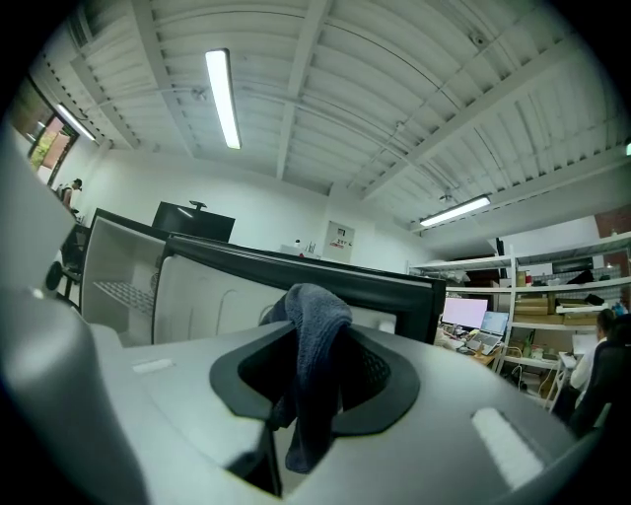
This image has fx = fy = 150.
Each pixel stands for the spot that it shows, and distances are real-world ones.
Say how far pixel 382,140 is from pixel 210,299.

The distance of pixel 382,140 from pixel 210,299 is about 210cm.

Pixel 445,241 to pixel 315,370, how far?

In the real scene, pixel 445,241 and pixel 315,370 are separated by 373cm, point to point.

which one is more distant pixel 382,140 or pixel 183,187

Ranking pixel 382,140 and pixel 183,187 by depth, the farther comes out as pixel 183,187.

Please determine how far apart pixel 183,187 and pixel 297,111 are.

The segment joining pixel 183,187 and pixel 297,111 has a length of 223cm.

Compute the depth of pixel 210,299 in camera coordinates.

Pixel 210,299 has a depth from the camera of 17cm.

how much behind pixel 297,111 is pixel 366,143

The additional distance from the camera to pixel 366,143, beyond pixel 297,111, is 27cm.

From this vantage point, how far off is pixel 445,241?

The distance from the camera to pixel 445,241 is 260cm.

What is the depth value of pixel 315,370?

The distance between the lens and pixel 315,370 is 8cm.

